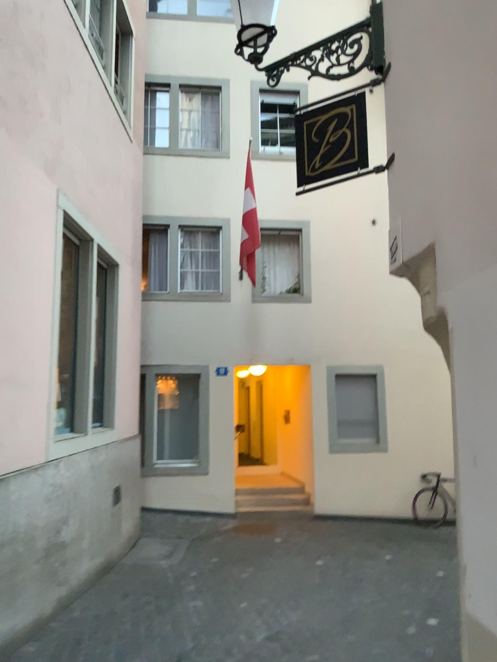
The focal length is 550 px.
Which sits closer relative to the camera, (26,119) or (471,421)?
(471,421)

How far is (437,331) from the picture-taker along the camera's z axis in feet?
8.25

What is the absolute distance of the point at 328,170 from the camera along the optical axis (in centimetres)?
345

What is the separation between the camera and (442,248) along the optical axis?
7.73 feet

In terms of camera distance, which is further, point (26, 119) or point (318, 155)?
point (26, 119)

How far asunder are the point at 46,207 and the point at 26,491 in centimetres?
221

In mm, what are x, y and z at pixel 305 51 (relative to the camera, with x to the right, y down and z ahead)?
(393, -1844, 3729)

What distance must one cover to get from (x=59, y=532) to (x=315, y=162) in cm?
357

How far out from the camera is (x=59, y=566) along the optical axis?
14.8 ft

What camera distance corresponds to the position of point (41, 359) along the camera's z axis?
4.19 m

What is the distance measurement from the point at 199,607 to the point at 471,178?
399cm

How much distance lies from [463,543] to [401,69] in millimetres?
2320

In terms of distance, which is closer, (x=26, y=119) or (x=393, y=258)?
(x=393, y=258)

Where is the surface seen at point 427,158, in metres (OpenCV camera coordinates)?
(0.82, -0.76, 2.52)

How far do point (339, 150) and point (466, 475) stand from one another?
214cm

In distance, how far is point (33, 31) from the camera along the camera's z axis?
4.27 meters

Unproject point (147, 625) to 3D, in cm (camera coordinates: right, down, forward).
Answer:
(-75, 227, 414)

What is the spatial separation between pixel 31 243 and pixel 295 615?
3.59 metres

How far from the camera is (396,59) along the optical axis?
9.82 ft

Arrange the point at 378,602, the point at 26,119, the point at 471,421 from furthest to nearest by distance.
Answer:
the point at 378,602, the point at 26,119, the point at 471,421

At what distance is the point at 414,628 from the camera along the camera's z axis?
4258 mm

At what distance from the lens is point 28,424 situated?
4.06 metres

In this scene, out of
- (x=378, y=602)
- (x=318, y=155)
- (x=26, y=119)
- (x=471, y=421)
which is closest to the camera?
(x=471, y=421)
